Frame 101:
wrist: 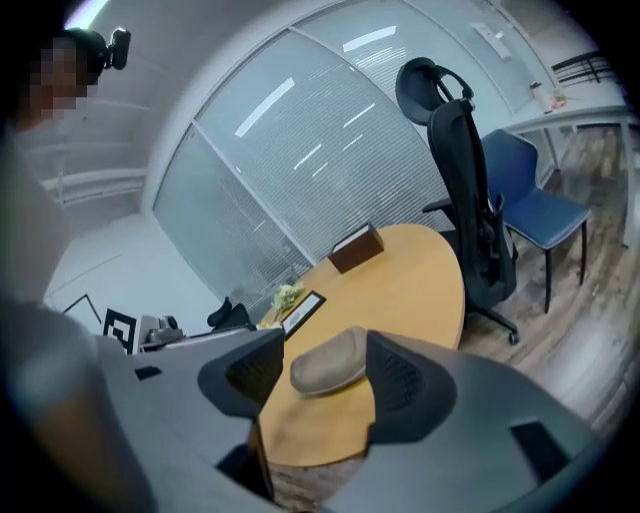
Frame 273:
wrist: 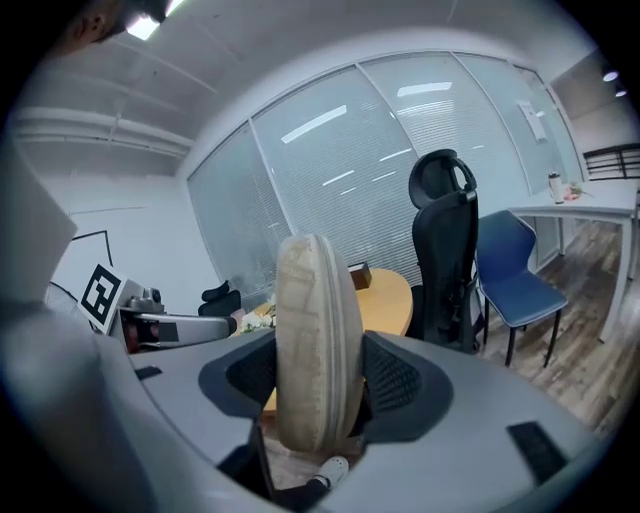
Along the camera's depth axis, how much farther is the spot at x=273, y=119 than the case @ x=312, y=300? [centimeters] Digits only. 93.4
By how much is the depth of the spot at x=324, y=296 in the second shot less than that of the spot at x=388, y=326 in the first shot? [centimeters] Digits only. 17.9
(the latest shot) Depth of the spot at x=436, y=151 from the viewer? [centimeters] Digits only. 33.7
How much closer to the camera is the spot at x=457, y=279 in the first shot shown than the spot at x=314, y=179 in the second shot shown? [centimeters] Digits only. 83.5
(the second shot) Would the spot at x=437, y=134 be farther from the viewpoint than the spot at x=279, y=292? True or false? true
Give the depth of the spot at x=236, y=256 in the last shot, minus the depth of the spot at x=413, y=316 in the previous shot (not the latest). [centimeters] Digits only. 113.4
